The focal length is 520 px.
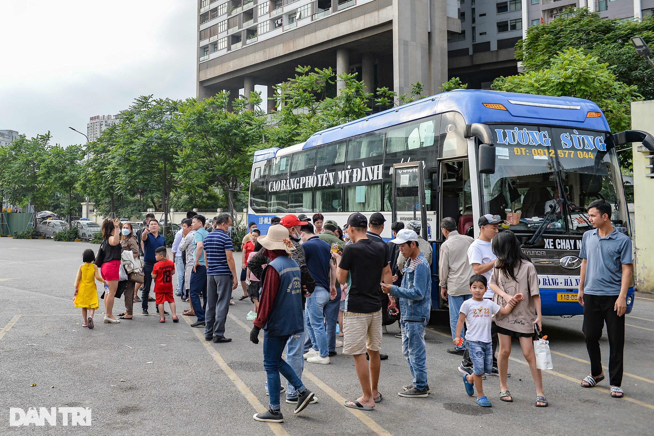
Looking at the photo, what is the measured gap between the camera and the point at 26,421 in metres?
4.69

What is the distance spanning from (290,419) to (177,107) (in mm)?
30624

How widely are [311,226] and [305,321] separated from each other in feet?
4.69

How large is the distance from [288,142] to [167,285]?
59.3 feet

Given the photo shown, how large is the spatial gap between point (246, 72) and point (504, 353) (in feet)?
168

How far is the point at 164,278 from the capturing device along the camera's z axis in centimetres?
919

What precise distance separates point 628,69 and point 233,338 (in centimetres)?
2922

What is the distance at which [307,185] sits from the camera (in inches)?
530

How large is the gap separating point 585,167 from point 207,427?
6.59 m

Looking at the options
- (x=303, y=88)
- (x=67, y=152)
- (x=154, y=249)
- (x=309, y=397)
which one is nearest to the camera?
(x=309, y=397)

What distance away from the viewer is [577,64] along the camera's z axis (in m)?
17.8

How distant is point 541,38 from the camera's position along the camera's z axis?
32656 millimetres

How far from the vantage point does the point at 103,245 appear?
9219 mm

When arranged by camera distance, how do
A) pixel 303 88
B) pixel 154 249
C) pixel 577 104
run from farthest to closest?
pixel 303 88, pixel 154 249, pixel 577 104

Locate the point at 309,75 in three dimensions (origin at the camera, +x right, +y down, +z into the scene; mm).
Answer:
(-959, -7655, 28078)

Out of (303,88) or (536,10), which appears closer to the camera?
(303,88)

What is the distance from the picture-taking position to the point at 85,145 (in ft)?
136

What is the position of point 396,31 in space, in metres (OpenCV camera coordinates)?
(5.07, -13.49, 37.81)

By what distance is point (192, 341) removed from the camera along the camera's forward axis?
7941mm

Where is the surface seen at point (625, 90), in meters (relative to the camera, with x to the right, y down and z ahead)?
(11.74, -5.02, 20.50)

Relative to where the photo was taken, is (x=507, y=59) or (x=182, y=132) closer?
(x=182, y=132)

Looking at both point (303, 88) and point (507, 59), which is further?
point (507, 59)

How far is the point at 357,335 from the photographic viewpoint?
493 cm
